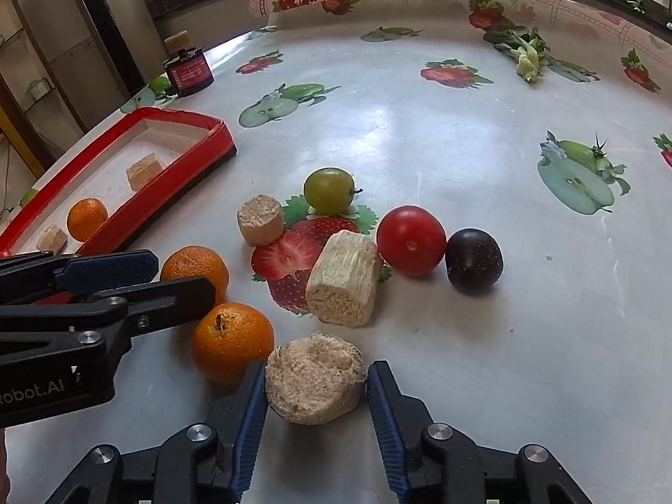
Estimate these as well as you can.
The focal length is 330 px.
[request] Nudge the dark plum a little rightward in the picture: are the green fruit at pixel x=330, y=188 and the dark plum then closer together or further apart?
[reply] Further apart
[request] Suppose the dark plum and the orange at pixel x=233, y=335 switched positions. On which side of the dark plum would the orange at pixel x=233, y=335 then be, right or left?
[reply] Right
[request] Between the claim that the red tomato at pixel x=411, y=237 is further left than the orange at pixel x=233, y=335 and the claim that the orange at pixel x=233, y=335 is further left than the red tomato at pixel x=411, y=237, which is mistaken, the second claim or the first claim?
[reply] The first claim
